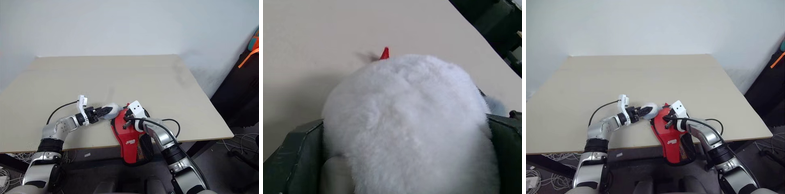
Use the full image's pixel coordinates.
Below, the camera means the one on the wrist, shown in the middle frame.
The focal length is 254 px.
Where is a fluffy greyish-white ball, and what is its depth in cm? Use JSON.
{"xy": [409, 132], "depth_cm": 7.8}
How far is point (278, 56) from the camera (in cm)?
13.8
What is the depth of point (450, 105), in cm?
8.8
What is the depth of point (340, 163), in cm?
7.8
